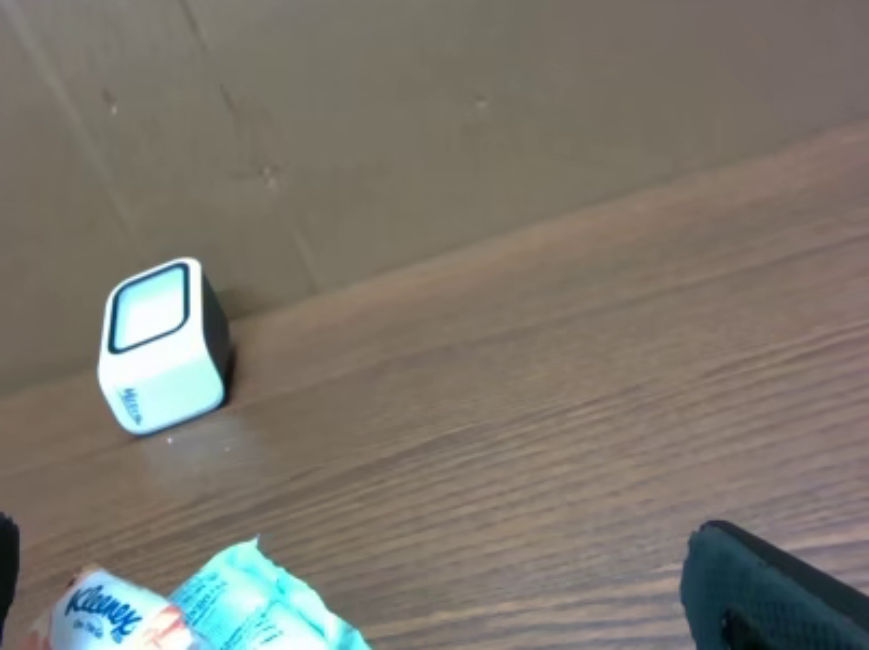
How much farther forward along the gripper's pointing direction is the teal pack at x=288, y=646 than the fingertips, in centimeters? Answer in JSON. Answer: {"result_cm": 5.9}
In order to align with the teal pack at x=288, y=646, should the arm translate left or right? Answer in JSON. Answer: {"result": "left"}
